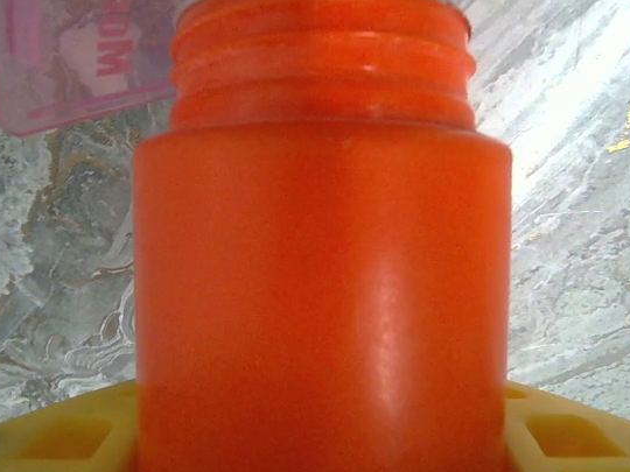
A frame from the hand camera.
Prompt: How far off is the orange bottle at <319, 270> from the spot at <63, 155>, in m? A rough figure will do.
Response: ~0.11 metres

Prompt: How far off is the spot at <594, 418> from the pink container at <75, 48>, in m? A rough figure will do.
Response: ~0.13 metres

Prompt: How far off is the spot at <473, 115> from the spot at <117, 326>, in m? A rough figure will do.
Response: ~0.14 metres

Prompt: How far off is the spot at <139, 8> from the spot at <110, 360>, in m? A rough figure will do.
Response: ~0.13 metres

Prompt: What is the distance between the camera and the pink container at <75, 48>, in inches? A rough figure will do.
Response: ~4 inches

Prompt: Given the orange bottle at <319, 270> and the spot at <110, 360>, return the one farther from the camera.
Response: the spot at <110, 360>

